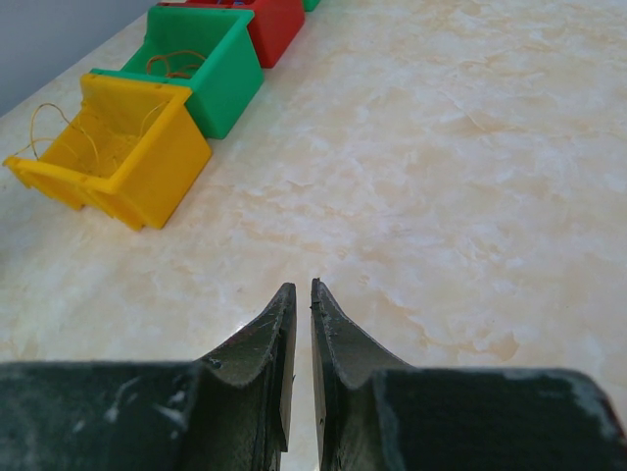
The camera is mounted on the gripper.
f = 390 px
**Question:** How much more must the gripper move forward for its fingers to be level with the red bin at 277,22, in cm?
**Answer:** around 39.8 centimeters

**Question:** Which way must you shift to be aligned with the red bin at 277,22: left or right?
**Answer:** left

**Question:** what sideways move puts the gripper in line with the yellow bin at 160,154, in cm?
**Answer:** left by 13.1 centimeters

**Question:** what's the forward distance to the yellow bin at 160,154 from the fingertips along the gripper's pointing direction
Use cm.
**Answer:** around 19.3 centimeters

